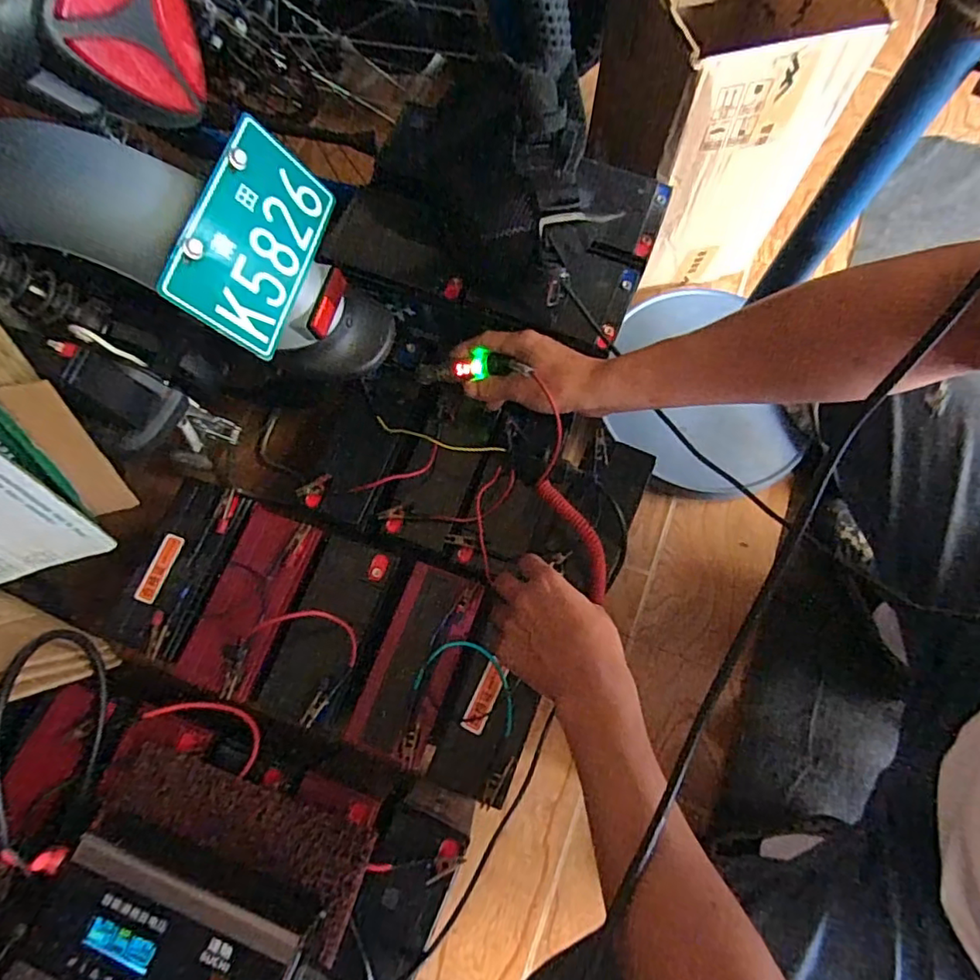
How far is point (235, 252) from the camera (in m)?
0.438
